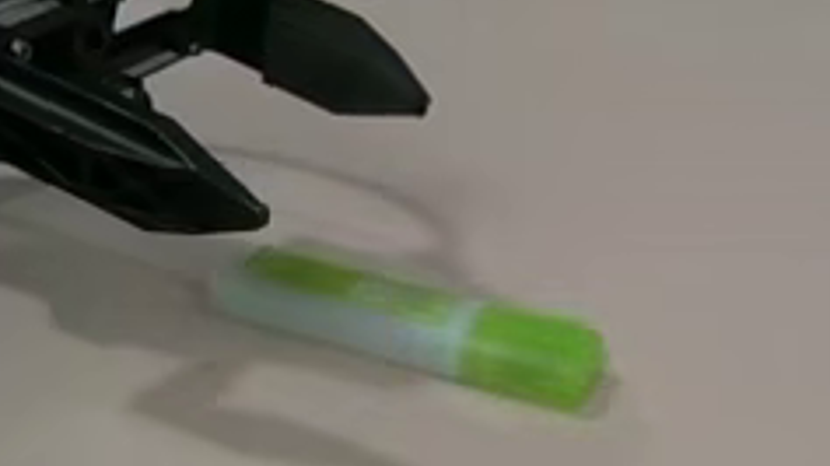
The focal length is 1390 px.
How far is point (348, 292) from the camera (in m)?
0.390
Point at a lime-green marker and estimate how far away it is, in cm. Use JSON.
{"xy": [488, 345], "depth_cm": 37.6}
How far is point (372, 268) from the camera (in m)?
0.431
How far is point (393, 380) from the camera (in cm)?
38.3
